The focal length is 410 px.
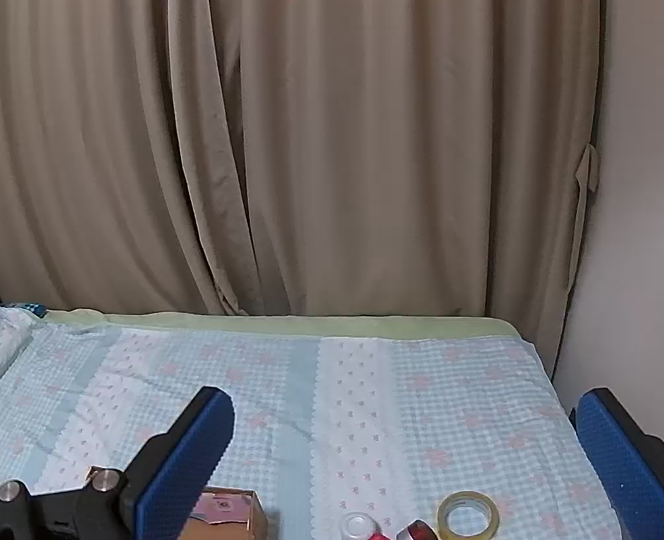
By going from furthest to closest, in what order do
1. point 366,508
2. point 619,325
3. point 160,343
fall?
point 160,343, point 619,325, point 366,508

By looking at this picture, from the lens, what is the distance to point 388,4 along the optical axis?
2.444ft

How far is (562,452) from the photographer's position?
62.2 centimetres

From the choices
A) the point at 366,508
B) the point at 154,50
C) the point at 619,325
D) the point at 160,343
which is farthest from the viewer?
the point at 160,343

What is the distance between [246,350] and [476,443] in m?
0.581

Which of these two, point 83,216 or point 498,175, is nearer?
point 498,175

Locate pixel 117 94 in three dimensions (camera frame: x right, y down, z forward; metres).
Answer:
(-0.594, -0.457, 0.905)

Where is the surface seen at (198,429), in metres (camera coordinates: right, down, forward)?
(-0.035, 0.040, 0.093)

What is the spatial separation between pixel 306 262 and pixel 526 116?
66.7 cm

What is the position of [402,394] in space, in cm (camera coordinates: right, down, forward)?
(14.4, 26.3, 81.9)

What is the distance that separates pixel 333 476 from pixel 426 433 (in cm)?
20.0

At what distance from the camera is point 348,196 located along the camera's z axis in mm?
972

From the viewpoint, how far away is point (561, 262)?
911 millimetres

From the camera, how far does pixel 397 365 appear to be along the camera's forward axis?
35.27 inches

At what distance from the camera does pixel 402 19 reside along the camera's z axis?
29.47 inches

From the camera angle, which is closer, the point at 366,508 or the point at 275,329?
the point at 366,508

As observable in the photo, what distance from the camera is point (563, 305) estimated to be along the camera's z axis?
0.952 m

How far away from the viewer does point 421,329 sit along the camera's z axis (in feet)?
3.285

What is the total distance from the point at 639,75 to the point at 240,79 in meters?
0.913

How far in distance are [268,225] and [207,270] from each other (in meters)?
0.226

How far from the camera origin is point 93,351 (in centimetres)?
99.0

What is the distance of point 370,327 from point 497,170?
0.514 metres

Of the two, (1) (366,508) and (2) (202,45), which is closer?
(1) (366,508)
